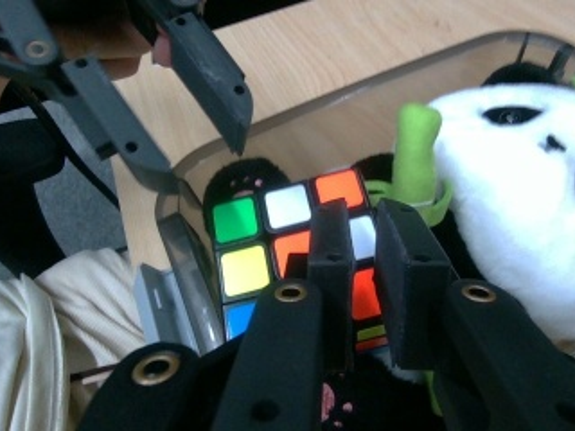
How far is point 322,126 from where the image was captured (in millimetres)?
207

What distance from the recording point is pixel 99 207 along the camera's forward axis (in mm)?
1221

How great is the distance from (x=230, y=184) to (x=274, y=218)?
0.06m

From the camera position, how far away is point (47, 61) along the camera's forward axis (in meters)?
0.11

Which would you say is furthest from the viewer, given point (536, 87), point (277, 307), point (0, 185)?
point (0, 185)

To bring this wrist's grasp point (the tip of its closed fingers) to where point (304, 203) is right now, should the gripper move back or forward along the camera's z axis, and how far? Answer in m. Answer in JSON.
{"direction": "forward", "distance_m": 0.027}

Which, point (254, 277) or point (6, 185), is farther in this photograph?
point (6, 185)

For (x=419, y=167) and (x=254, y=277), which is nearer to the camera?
(x=254, y=277)

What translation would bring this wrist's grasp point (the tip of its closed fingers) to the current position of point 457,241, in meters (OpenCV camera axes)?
(0.059, 0.006, 0.062)

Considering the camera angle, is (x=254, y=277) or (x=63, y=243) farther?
(x=63, y=243)

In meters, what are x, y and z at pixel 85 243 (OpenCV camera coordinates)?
(-0.565, 0.079, 1.151)

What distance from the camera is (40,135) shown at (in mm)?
450

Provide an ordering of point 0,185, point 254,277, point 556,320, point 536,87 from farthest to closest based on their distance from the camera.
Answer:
point 0,185
point 536,87
point 556,320
point 254,277

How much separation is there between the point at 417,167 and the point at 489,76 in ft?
0.40

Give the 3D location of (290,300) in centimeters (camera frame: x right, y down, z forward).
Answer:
(0.1, 1.5, 6.7)

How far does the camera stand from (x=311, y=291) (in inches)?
2.73

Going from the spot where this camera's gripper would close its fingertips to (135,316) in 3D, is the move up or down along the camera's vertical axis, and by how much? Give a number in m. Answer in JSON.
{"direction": "down", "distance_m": 0.083}

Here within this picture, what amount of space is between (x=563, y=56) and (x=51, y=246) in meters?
0.60

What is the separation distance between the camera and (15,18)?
4.63 inches

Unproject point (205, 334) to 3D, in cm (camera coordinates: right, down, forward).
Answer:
(-3.0, 4.4, 14.7)

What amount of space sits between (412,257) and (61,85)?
109 millimetres

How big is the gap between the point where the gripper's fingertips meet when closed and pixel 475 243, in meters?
0.09

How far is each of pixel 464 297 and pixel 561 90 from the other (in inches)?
6.87

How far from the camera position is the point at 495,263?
163 mm

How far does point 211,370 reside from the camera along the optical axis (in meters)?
0.06

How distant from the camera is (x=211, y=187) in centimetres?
19.2

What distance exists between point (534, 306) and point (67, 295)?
0.38 meters
